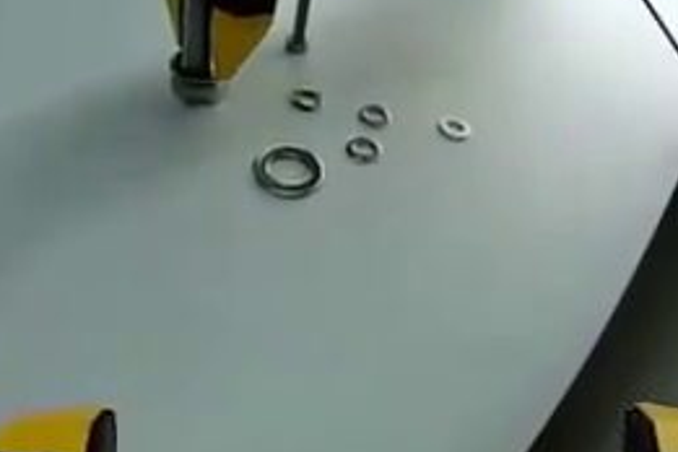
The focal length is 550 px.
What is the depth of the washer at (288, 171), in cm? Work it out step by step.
True span ~ 3.4 cm
Endpoints: (258, 179), (321, 163)
Span in the image = sqrt((321 - 258)**2 + (179 - 163)**2) = 65 px
Depth = focal length * true span / span in the image = 550 * 3.4 / 65 = 28.8 cm
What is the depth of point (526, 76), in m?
0.401
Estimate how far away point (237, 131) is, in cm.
29.2
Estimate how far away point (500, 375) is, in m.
0.213
